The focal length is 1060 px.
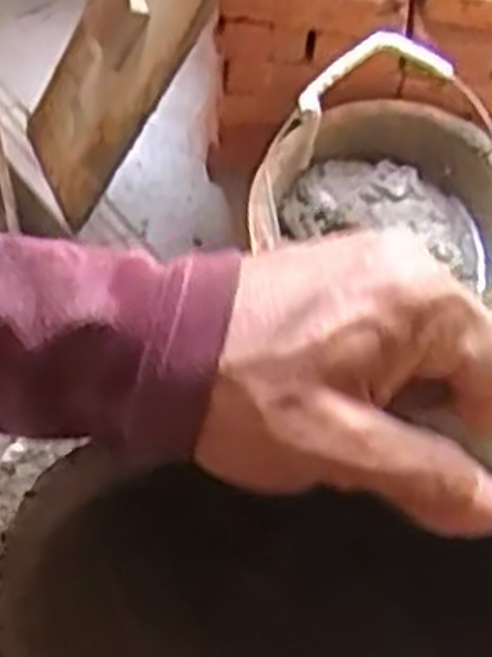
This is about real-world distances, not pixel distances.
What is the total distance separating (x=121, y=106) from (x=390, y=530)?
25.17 inches

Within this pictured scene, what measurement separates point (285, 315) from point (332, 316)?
0.51 inches

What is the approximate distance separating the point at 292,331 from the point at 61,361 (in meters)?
0.066

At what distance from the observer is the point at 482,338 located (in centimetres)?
31.2

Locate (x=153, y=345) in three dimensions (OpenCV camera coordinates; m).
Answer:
(-0.026, 0.005, 0.301)

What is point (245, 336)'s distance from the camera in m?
0.305

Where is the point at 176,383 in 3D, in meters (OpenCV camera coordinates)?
(-0.020, 0.016, 0.307)

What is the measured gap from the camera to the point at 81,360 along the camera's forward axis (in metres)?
0.302

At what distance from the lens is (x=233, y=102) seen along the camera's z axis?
1.113 metres

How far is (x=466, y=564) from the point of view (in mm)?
546

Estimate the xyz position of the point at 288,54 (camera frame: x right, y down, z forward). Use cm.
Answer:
(3.7, -25.4, 105.9)

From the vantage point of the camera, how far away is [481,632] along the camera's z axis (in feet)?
1.754

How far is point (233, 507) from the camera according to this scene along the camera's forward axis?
0.553 meters

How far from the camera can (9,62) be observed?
133.4 centimetres

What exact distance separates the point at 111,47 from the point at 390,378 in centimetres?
82.7

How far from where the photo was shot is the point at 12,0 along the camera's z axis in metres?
1.327
